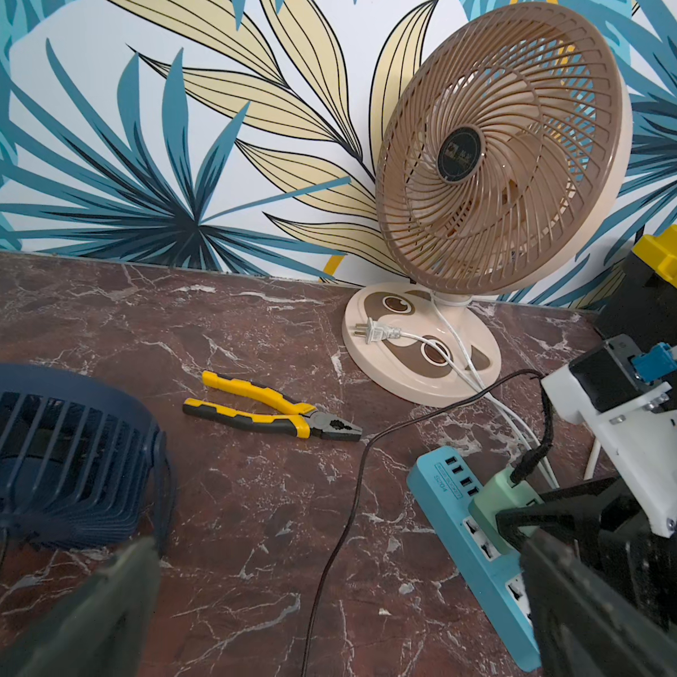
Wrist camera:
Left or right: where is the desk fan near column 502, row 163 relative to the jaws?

right

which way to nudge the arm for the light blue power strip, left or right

right

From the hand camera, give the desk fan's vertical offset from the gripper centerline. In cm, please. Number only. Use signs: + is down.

-6.5

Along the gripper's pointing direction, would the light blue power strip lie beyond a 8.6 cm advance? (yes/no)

yes

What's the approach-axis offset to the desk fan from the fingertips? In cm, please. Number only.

30.1

